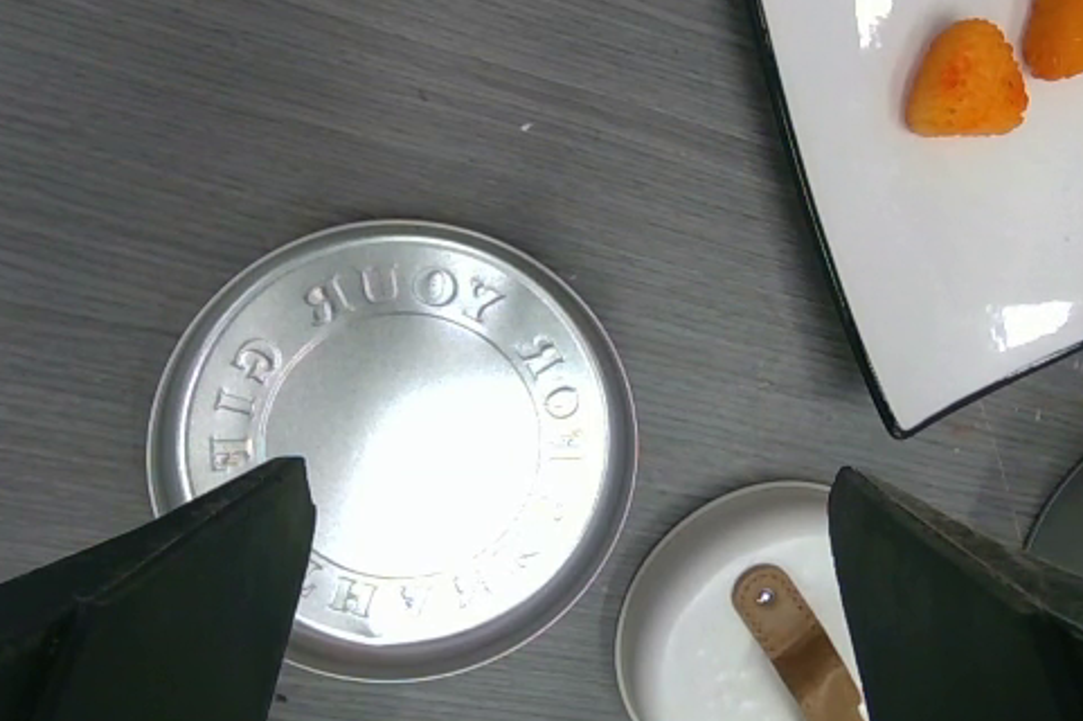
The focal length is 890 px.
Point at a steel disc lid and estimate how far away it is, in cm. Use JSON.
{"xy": [449, 388], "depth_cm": 26.4}
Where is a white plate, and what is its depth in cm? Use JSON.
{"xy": [982, 257], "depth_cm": 27.7}
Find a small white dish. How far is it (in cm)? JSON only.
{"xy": [703, 692], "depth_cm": 27.5}
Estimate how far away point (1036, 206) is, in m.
0.281
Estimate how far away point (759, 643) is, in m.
0.273
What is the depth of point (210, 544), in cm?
10.8
